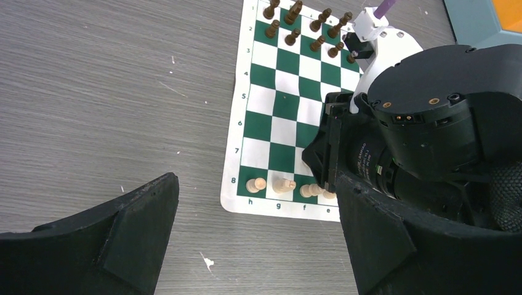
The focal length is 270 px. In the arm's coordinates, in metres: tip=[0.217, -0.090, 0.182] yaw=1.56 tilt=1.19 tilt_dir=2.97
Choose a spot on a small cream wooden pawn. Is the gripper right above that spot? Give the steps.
Small cream wooden pawn: pixel (256, 184)
Going straight down, the gripper lands at: (204, 204)
Offset right in the image ≈ 0.051 m
Offset up in the image ≈ 0.022 m
Image right, in the arm's axes = (cos(yaw), sin(yaw)) = (cos(1.56), sin(1.56)) = (0.011, 1.000)
Image up, in the arm's axes = (-sin(yaw), cos(yaw)) = (-1.000, 0.011)
Move = offset right × image right + offset up × image up = 0.051 × (0.011, 1.000) + 0.022 × (-1.000, 0.011) = (-0.021, 0.051) m
New position = tip + move = (0.217, -0.090) + (-0.021, 0.051) = (0.196, -0.039) m
Distance to move = √((-0.021)² + 0.051²) = 0.055 m
Lined up (within 0.02 m)? 0.055 ≥ 0.02, so no
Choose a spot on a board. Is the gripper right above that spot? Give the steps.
Board: pixel (287, 75)
Going straight down, the gripper lands at: (204, 204)
Offset right in the image ≈ 0.106 m
Offset up in the image ≈ 0.186 m
Image right, in the arm's axes = (cos(yaw), sin(yaw)) = (cos(1.56), sin(1.56)) = (0.011, 1.000)
Image up, in the arm's axes = (-sin(yaw), cos(yaw)) = (-1.000, 0.011)
Move = offset right × image right + offset up × image up = 0.106 × (0.011, 1.000) + 0.186 × (-1.000, 0.011) = (-0.185, 0.108) m
New position = tip + move = (0.217, -0.090) + (-0.185, 0.108) = (0.032, 0.018) m
Distance to move = √((-0.185)² + 0.108²) = 0.214 m
Lined up (within 0.02 m)? 0.214 ≥ 0.02, so no
